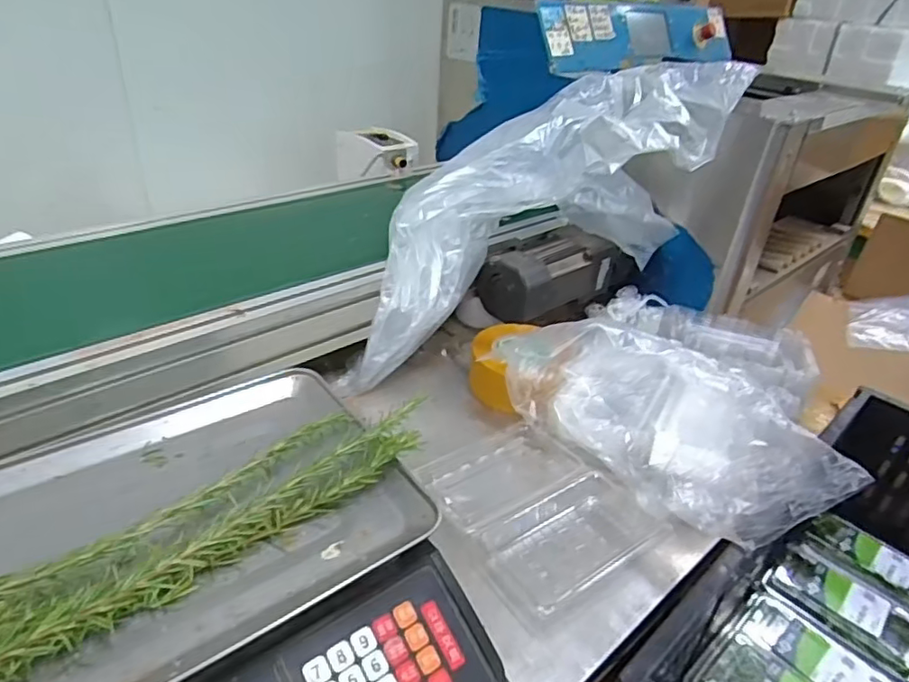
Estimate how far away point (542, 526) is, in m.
0.58
